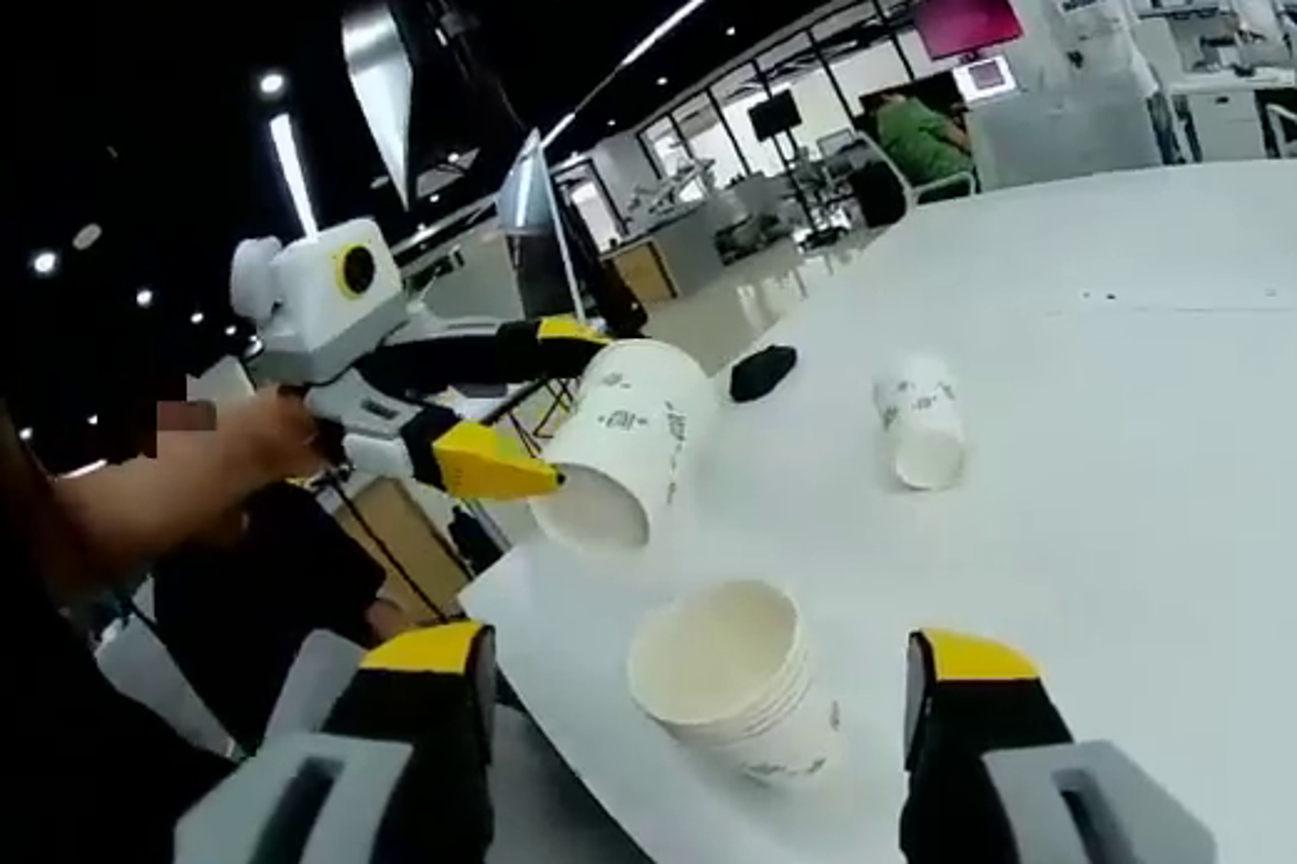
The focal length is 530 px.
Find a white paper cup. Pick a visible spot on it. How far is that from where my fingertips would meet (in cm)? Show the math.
Where the fingertips would meet: pixel (740, 593), depth ≈ 12.8 cm
White paper cup: pixel (641, 419), depth ≈ 21.4 cm
Forward = object depth - fingertip depth = 21.4 - 12.8 = 8.6 cm
Right of the fingertips ≈ -3.4 cm
Down from the fingertips ≈ -3.9 cm
Distance = √(forward² + right² + down²) = √(8.6² + (-3.4)² + (-3.9)²) = 10.0 cm
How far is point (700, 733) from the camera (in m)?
0.157
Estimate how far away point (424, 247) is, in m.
5.190
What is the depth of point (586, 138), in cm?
537.7
